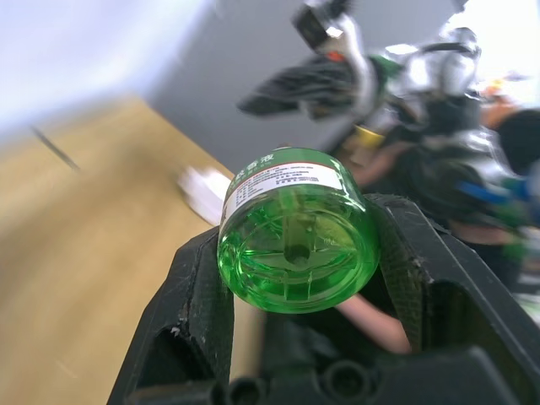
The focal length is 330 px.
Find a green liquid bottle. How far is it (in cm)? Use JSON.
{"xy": [299, 244], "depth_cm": 8.6}
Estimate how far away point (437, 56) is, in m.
0.322
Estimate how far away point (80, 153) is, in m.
0.452
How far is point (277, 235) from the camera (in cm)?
8.5
